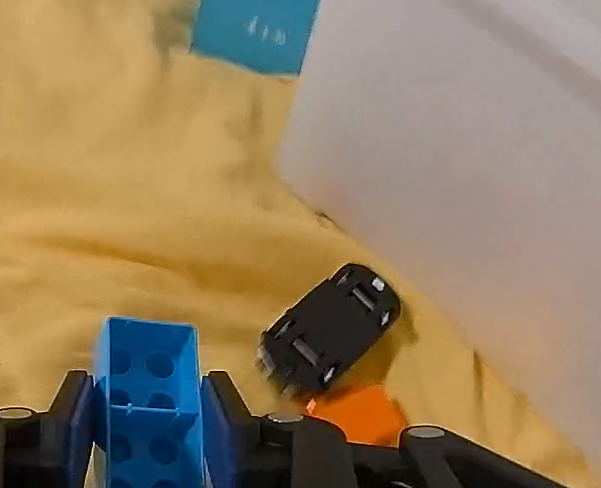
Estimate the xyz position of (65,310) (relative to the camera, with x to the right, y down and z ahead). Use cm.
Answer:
(-8.0, 2.3, 21.2)

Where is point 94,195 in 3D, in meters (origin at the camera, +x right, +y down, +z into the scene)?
(-0.081, -0.019, 0.246)

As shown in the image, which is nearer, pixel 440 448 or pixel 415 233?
pixel 440 448

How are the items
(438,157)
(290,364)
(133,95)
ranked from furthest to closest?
(133,95) → (438,157) → (290,364)

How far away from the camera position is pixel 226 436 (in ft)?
0.36

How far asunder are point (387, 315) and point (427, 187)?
0.169 ft

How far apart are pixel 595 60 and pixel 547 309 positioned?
3.87 inches

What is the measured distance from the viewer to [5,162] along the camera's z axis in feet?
0.80

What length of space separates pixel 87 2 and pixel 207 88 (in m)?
0.10

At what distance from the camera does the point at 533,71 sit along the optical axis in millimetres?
198

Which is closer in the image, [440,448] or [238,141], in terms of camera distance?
[440,448]

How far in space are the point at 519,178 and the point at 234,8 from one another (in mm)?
200

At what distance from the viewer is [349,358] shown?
227 millimetres

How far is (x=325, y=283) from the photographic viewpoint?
247mm

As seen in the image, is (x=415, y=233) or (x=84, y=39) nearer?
(x=415, y=233)

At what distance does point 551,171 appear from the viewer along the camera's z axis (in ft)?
0.69

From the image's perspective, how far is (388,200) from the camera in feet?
0.87

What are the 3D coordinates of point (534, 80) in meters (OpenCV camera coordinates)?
(0.079, -0.052, 0.199)

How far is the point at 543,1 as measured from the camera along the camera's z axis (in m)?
0.18

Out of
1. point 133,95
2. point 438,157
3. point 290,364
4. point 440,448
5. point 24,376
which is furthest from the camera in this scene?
point 133,95

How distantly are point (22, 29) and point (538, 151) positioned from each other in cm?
26.2

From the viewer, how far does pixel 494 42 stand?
0.20 meters

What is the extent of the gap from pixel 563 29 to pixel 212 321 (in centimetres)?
15.5
